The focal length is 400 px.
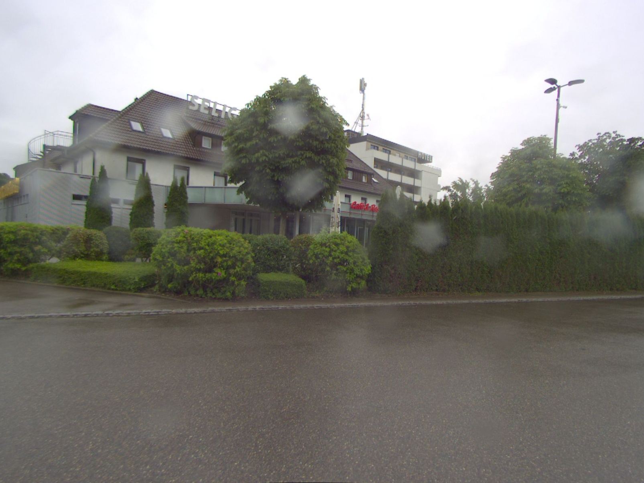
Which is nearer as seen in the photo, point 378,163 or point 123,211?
point 123,211

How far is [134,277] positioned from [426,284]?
8362mm

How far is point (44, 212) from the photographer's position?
1865 cm

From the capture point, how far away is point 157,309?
7849 mm

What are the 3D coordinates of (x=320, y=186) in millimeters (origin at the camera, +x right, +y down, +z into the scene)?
(-49, -1978, 15010)

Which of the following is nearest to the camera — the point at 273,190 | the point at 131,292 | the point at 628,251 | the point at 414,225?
the point at 131,292

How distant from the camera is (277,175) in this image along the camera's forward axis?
13965 millimetres

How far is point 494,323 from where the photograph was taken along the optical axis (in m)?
13.5

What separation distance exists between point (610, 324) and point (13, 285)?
20.3 meters

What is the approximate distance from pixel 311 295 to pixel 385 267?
98.6 inches

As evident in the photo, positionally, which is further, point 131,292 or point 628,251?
point 628,251

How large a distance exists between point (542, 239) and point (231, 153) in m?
12.0

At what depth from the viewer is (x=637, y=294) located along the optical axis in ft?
56.5

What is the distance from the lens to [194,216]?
79.0ft

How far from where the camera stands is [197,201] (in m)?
23.7

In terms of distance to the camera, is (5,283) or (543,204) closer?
(5,283)

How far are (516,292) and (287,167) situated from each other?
9021mm

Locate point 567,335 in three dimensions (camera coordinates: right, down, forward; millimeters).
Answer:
(9156, 3365, 15044)

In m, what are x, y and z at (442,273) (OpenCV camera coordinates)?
(3.80, 0.99, 12.66)

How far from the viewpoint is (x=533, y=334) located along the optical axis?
47.7 feet

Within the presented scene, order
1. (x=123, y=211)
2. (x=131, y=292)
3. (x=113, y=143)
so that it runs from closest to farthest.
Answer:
(x=131, y=292) < (x=123, y=211) < (x=113, y=143)

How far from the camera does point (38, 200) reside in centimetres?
1846

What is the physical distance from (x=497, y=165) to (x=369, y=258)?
38.5 ft
